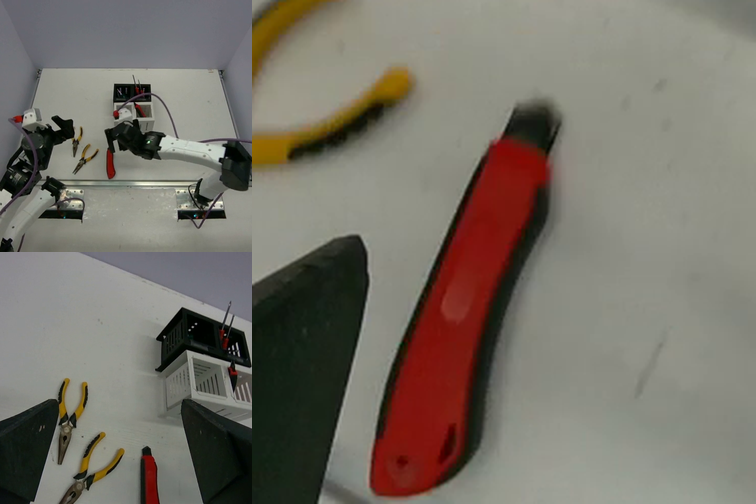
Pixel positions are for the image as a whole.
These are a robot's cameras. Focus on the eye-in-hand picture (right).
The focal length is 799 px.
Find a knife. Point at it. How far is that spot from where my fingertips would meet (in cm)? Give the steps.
Where the fingertips would meet: at (601, 262), depth: about 14.9 cm
Knife: at (461, 325), depth: about 27.9 cm
Ahead = object depth - fingertip depth = 27.9 - 14.9 = 13.0 cm
Right of the fingertips: about -5.1 cm
Down from the fingertips: about 4.3 cm
Distance = sqrt(ahead^2 + right^2 + down^2) = sqrt(13.0^2 + (-5.1)^2 + 4.3^2) = 14.6 cm
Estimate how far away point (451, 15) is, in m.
0.30
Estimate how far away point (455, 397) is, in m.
0.28
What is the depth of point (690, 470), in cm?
28.7
